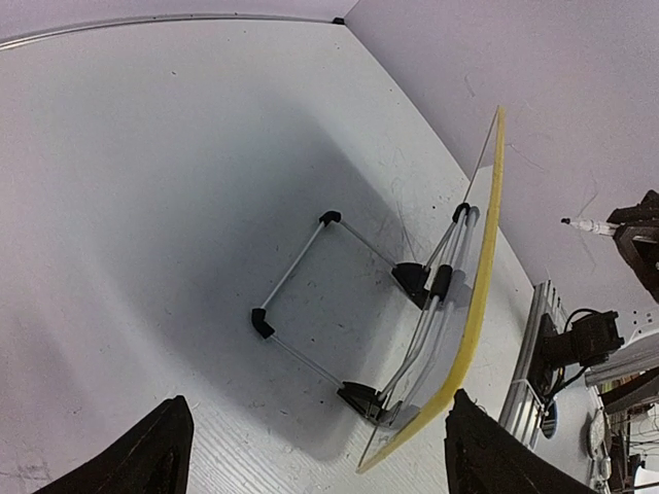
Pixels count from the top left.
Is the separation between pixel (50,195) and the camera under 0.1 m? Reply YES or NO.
NO.
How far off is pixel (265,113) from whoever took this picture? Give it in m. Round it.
Approx. 0.39 m.
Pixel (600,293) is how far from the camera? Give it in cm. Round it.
Approx. 59 cm.
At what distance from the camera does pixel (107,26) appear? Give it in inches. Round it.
Approx. 12 in.
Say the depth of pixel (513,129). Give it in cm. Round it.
Approx. 59 cm.
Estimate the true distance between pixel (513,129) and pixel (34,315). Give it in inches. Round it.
Approx. 30 in.
